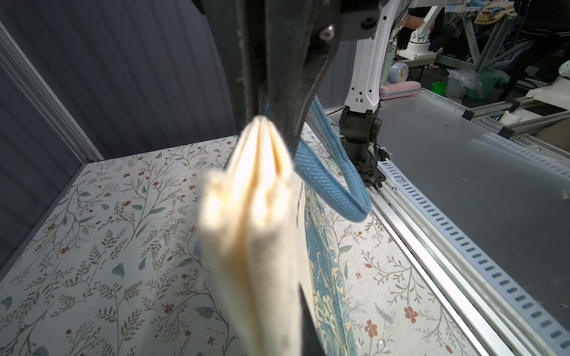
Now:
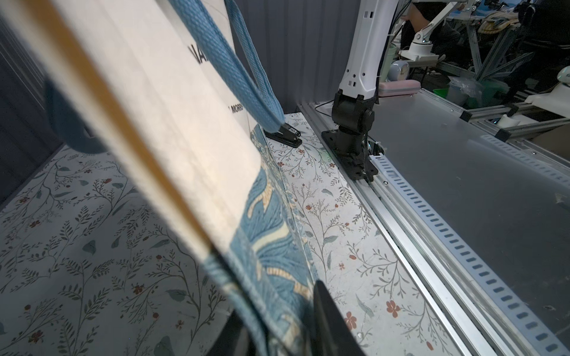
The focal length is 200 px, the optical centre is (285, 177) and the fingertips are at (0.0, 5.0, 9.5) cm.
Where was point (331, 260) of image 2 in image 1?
[347, 269]
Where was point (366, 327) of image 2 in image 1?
[387, 334]
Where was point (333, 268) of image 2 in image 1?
[350, 278]
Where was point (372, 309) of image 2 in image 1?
[391, 316]
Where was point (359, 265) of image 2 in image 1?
[375, 274]
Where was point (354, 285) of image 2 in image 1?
[372, 293]
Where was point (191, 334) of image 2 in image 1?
[223, 349]
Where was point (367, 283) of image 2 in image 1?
[385, 290]
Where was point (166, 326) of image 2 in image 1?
[198, 343]
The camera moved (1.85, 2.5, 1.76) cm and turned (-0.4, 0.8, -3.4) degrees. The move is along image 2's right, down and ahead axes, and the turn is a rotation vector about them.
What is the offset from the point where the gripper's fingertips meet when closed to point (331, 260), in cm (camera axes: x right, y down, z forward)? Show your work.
Match in image 1: (347, 269)
Lens distortion: small
Corrected for the turn = (347, 269) rotated by (0.4, -0.8, 3.4) degrees = (338, 270)
Disparity in y = 270 - 260 = 10 px
Pixels from centre = 270 - 177 = 93 px
Depth = (focal length * move down - pixels from centre * move ahead) / disparity = (200 * 2.5 - 93 * 1.76) / 10 = (500 - 163.68) / 10 = 336.32 / 10 = 33.6 cm
Right of the camera: about 7.7 cm
Down from the camera: about 13.0 cm
From the fingertips = (right, down, depth) - fingertips = (7.7, 13.0, 33.6) - (0.0, 5.0, 9.5) = (7.7, 8.0, 24.1) cm
Is that point where the fingertips would close? no
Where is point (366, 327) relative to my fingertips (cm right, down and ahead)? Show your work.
Match in image 1: (387, 334)
Lens distortion: small
Corrected for the turn = (387, 334) rotated by (0.4, -0.8, 3.4) degrees = (374, 336)
Disparity in y = 336 - 327 = 9 px, too small to triangulate
Depth by eye: about 26.2 cm
Right of the camera: about 10.7 cm
Down from the camera: about 18.5 cm
From the fingertips = (right, down, depth) - fingertips = (10.7, 18.5, 26.2) - (0.0, 5.0, 9.5) = (10.7, 13.5, 16.7) cm
Is that point where the fingertips would close? no
